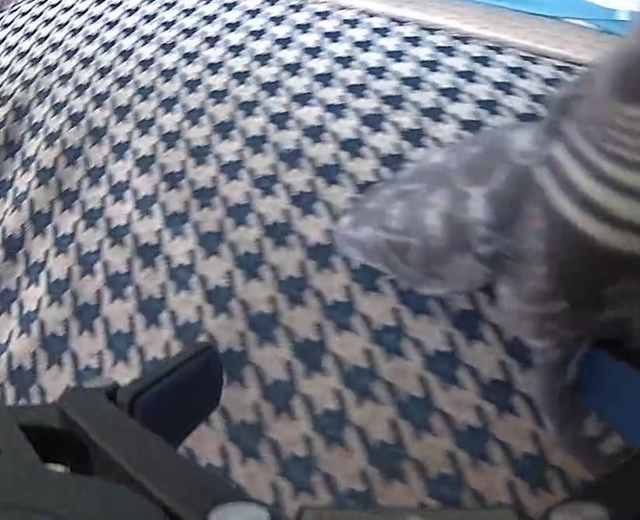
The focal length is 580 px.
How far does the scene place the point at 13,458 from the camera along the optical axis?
2.85 inches

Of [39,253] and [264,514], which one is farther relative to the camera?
[39,253]

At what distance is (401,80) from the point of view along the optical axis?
340 mm

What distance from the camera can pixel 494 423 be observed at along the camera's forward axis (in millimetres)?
210

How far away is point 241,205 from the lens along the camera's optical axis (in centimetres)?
29.2

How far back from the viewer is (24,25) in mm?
436

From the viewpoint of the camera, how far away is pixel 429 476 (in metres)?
0.202

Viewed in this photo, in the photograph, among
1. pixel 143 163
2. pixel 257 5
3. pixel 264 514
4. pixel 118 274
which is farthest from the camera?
pixel 257 5

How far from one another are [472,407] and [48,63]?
1.260 ft

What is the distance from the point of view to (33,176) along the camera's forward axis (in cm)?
31.6

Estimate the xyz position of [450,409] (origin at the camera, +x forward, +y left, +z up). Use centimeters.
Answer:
(21.6, -5.0, -6.0)

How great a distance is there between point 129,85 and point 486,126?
237 millimetres

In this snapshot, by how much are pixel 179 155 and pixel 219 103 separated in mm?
48

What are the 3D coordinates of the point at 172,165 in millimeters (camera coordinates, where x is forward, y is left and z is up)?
(314, 84, 51)

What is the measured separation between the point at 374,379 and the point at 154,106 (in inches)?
8.93

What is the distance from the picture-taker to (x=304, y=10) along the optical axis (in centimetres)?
40.0

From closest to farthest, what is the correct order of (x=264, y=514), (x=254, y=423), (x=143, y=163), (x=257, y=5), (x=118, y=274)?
(x=264, y=514) < (x=254, y=423) < (x=118, y=274) < (x=143, y=163) < (x=257, y=5)

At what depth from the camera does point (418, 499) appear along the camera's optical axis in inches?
7.76

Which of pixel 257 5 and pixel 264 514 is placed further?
pixel 257 5

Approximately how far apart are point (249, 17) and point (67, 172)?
183mm

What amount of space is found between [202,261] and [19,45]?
0.989ft

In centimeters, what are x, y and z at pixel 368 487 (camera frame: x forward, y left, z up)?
(20.2, -1.6, -8.5)

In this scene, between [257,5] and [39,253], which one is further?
[257,5]
